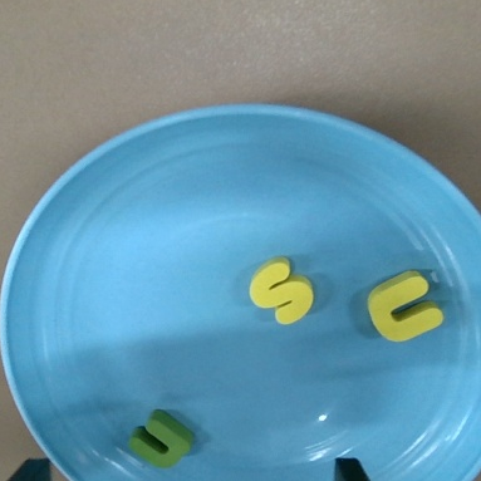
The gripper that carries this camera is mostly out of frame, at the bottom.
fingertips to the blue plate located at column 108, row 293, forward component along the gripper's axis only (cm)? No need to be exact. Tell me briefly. Around 4 centimeters forward.
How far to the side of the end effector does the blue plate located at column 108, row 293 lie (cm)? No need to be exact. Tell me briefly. 4 centimeters left, more or less.
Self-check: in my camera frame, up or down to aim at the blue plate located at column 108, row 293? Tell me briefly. Up, in the camera frame.
